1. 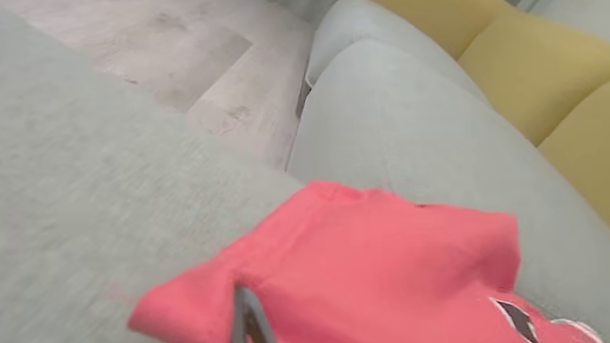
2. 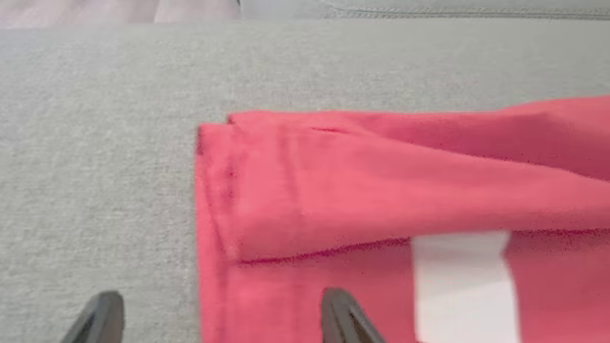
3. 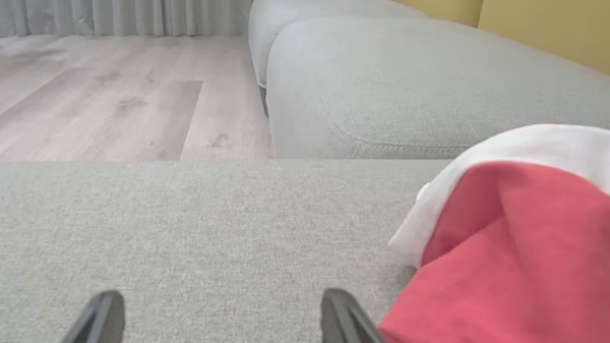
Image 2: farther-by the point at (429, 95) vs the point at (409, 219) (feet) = 0.3
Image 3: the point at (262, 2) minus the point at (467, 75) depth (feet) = 5.1
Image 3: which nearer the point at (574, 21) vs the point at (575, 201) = point at (575, 201)
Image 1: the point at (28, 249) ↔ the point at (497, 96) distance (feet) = 6.6
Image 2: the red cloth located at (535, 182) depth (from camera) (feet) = 0.6
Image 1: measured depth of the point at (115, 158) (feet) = 0.6
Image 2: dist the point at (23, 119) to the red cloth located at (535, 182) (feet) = 0.7
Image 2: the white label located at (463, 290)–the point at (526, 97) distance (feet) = 0.5
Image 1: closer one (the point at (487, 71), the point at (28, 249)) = point at (28, 249)
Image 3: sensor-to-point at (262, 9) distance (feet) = 7.3
